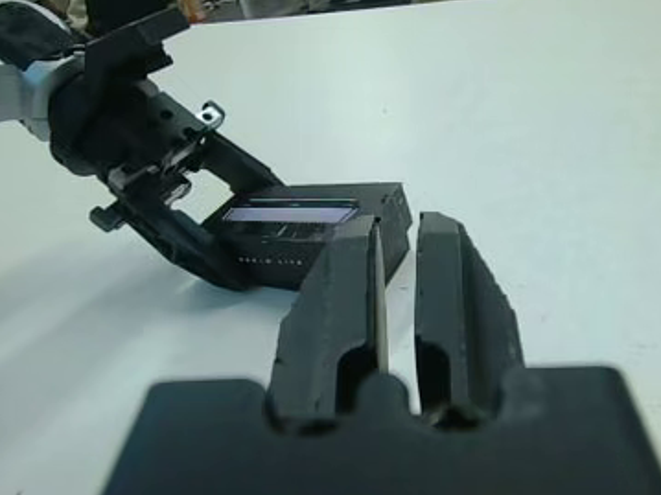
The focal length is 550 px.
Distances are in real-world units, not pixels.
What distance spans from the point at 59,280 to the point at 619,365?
0.33 meters

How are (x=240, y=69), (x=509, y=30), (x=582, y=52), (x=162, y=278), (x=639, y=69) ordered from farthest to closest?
(x=240, y=69), (x=509, y=30), (x=582, y=52), (x=639, y=69), (x=162, y=278)

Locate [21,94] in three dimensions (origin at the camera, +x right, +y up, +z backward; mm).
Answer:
(-163, 81, -313)

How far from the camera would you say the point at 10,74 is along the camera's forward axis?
30.9 centimetres

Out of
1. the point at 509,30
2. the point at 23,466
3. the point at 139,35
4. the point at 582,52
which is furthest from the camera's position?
the point at 509,30

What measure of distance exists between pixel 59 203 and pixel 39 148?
17.8 centimetres

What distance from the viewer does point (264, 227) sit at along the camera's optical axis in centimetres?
29.3

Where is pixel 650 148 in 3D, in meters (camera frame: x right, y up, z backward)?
(0.195, 0.061, -0.313)

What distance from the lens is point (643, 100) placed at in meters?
0.37

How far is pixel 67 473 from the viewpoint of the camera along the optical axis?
0.760 feet

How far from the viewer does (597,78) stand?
0.41 m

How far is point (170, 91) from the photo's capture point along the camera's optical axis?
0.69m

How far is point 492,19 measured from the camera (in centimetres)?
62.3

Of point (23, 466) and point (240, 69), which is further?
point (240, 69)

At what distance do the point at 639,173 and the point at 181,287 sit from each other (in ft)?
0.89

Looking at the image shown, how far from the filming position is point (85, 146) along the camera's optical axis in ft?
1.01

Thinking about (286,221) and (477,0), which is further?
(477,0)

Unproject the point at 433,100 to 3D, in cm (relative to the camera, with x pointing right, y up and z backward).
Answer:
(8.9, 12.7, -46.6)

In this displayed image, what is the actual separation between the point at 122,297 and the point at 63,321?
33 millimetres

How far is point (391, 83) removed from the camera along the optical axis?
1.722 ft

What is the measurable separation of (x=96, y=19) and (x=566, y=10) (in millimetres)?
1775

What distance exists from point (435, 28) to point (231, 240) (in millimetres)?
462

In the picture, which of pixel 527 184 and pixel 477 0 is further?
pixel 477 0
